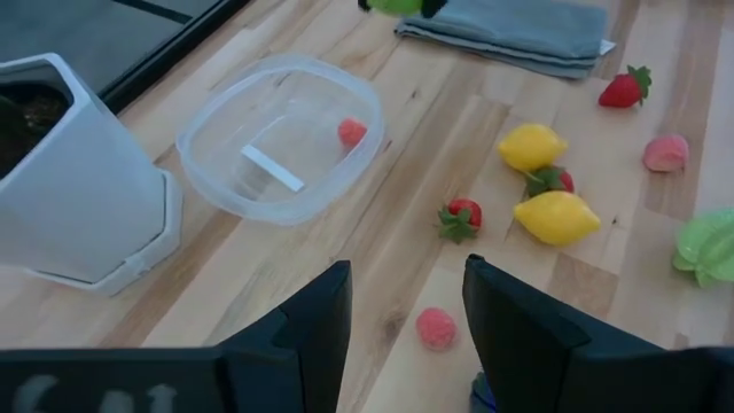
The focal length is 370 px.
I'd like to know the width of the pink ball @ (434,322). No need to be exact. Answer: The true width of the pink ball @ (434,322) is 28 mm.
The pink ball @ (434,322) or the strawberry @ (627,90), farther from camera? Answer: Comparing how far the pink ball @ (434,322) and the strawberry @ (627,90) are from the camera, the farther is the strawberry.
